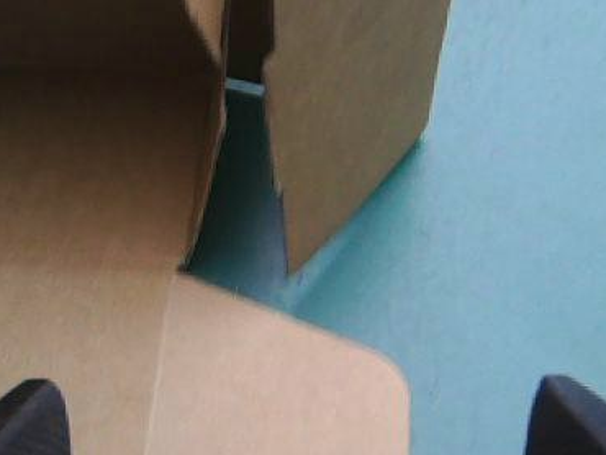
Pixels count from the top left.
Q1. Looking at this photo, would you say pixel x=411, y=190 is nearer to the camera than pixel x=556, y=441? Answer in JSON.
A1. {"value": false}

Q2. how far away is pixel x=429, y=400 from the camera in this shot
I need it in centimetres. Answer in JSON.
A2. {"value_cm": 31.1}

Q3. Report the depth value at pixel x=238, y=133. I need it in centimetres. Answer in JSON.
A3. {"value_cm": 36.0}

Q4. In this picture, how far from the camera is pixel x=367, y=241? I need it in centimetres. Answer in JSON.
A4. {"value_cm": 33.9}

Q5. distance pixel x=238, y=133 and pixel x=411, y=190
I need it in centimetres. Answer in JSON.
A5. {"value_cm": 8.1}

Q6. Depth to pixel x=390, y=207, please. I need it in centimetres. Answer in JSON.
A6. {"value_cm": 34.6}

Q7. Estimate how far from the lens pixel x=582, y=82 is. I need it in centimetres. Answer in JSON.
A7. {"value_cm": 37.1}

